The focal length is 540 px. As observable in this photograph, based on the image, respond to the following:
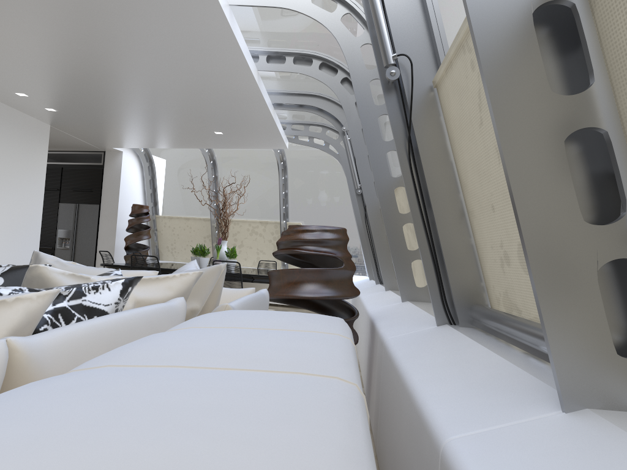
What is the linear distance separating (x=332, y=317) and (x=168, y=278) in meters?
0.55

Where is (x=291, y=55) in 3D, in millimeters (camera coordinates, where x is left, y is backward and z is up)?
(245, -5948, 1969)

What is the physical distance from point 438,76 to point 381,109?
184cm

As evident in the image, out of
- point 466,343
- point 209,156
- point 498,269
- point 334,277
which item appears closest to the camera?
point 466,343

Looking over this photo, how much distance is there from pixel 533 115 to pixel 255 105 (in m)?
5.99

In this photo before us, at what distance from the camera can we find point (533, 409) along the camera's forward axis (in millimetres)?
1249

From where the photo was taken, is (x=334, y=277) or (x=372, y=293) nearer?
(x=334, y=277)

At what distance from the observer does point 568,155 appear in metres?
1.28

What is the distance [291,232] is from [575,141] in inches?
94.3

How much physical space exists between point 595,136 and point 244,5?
3.76 metres

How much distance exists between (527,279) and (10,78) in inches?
258

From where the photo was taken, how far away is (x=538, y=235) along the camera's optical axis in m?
1.19

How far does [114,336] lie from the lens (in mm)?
1149

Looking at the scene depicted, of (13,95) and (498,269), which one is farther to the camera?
(13,95)

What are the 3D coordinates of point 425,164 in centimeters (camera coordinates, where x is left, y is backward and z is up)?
(-55, -267, 35)

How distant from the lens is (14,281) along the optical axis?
7.43ft

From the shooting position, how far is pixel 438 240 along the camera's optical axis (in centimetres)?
273

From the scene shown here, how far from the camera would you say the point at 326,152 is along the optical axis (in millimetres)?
10062

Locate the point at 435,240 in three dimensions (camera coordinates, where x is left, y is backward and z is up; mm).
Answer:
(-612, -2733, -26)

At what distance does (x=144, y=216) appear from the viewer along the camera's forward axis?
34.3 feet

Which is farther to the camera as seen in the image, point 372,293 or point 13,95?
point 13,95

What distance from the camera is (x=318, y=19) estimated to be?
4.38 m

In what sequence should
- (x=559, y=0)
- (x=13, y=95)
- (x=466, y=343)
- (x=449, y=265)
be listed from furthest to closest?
(x=13, y=95), (x=449, y=265), (x=466, y=343), (x=559, y=0)
